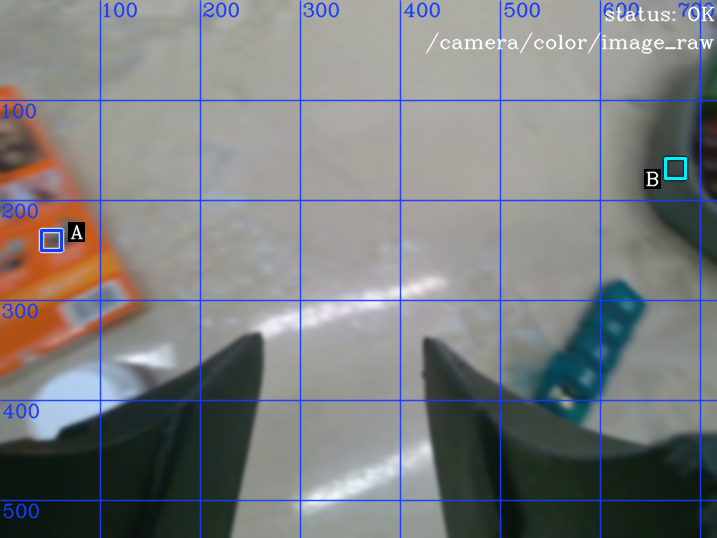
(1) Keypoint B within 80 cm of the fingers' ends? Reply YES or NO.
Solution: YES
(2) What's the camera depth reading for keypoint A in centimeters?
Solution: 27.6
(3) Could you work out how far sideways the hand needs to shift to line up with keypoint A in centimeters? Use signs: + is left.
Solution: 19.2
